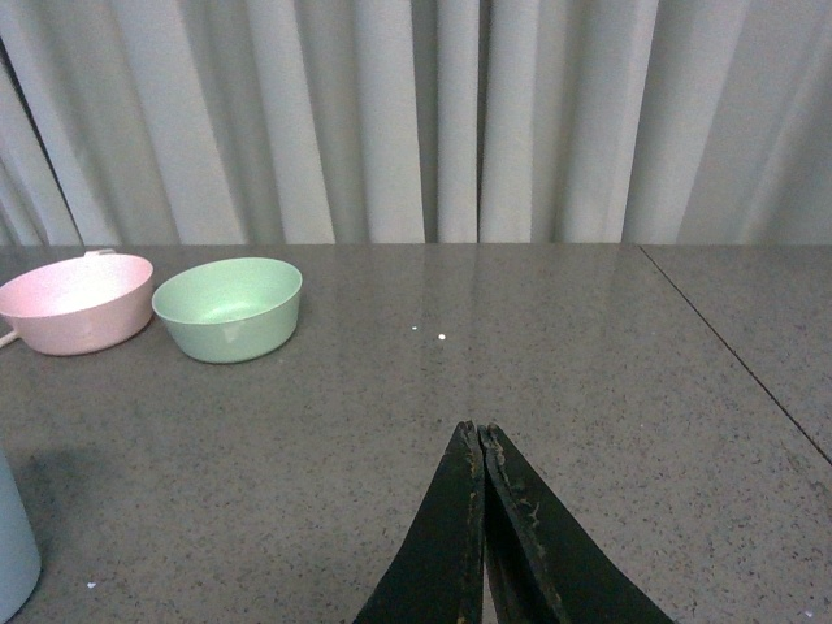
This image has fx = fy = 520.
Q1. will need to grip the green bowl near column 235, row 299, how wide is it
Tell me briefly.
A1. It's about 4.3 inches across.

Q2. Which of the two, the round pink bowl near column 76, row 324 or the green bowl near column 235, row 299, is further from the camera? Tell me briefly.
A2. The green bowl is more distant.

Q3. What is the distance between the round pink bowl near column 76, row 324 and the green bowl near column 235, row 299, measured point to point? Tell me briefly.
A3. I'd say 5.0 inches.

